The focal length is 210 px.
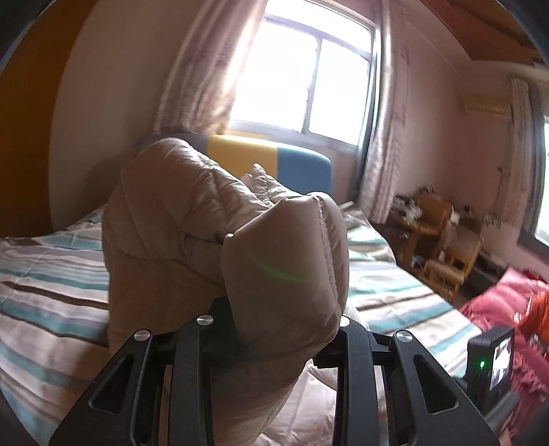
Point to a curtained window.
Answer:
(309, 82)

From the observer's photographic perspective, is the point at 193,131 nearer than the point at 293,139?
Yes

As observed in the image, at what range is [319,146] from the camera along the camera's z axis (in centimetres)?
148.4

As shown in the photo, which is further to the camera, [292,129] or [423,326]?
[292,129]

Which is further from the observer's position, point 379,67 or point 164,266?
point 379,67

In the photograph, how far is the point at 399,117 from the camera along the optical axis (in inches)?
49.60

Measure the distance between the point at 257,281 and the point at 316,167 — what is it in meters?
1.25

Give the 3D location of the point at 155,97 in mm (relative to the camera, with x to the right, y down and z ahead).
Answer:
(-731, -802, 954)

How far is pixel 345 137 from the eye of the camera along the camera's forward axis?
1530 mm

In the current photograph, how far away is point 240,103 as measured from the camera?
123.3cm

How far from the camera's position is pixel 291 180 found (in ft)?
3.81

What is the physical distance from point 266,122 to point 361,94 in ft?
2.86

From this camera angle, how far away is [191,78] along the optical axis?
85.3 cm

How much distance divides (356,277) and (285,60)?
1.49 metres

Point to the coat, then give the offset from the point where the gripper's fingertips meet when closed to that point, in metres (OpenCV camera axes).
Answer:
[275,264], offset (0.000, -0.023, -0.061)

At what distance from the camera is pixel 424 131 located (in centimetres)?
163.2

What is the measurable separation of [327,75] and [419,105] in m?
1.09

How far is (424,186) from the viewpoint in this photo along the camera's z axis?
187.5 centimetres

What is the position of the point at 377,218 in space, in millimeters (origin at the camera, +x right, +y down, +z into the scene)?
(783, -87, 1494)
